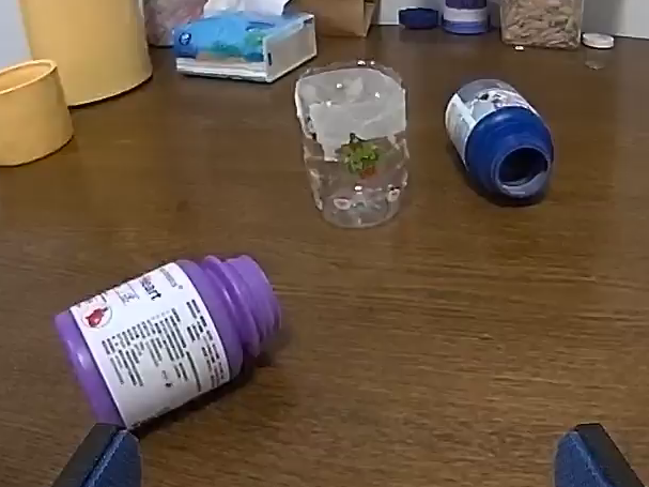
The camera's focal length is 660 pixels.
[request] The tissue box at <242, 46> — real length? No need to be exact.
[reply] 16 centimeters
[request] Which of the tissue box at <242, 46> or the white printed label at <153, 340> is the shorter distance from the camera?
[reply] the white printed label
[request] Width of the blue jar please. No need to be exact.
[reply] 6 centimeters
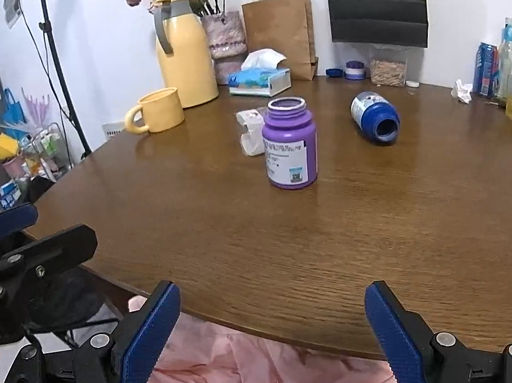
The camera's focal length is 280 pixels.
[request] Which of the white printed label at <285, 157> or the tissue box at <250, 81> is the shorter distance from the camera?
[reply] the white printed label
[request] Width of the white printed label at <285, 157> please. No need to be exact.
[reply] 5 centimeters
